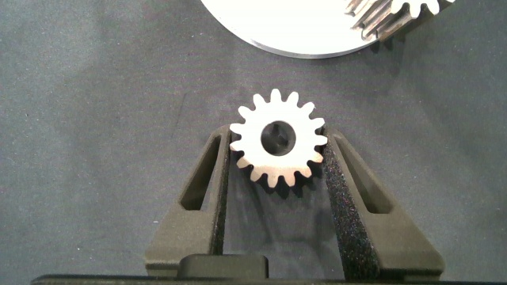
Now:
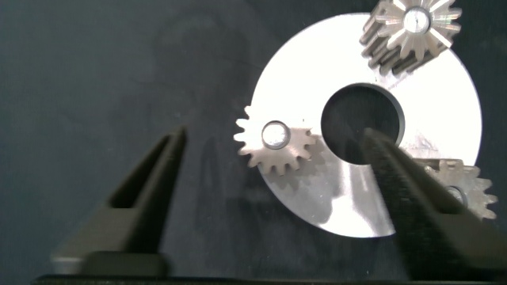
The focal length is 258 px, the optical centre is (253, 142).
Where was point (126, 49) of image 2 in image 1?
out of view
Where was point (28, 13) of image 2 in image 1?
out of view
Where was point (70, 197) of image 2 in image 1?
out of view
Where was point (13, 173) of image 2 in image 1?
out of view
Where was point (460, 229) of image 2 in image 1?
on the gripper
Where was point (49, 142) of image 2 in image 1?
out of view
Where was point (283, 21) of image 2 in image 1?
out of view
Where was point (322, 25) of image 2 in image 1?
out of view
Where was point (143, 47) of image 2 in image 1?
out of view
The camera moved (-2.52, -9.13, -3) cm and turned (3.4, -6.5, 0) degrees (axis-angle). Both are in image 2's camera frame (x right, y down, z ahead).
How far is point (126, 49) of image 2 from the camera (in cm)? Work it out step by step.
In image 1: out of view, so can't triangulate
Depth by eye ≈ 18.2 cm
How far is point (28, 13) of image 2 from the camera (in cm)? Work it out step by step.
In image 1: out of view, so can't triangulate
Depth by eye ≈ 18.9 cm
